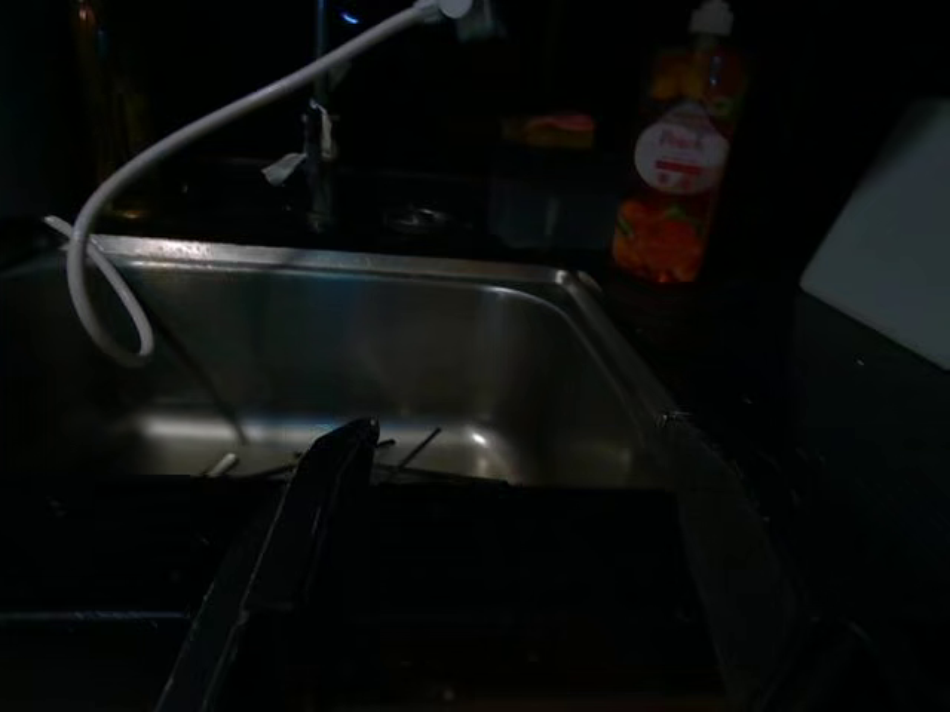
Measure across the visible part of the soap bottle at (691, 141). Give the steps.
Real span ≈ 7.9 cm
Edge pixels: (640, 129), (728, 151)
Span in the image = √((728 − 640)² + (151 − 129)²) = 91 px
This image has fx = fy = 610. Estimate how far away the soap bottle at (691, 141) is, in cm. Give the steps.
Depth = focal length × real span / span in the image = 610 × 7.9 / 91 = 53.0 cm
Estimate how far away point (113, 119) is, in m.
0.584
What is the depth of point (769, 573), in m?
0.073
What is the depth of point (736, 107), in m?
0.518
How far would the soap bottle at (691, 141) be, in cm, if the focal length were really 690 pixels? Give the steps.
Depth = focal length × real span / span in the image = 690 × 7.9 / 91 = 59.9 cm
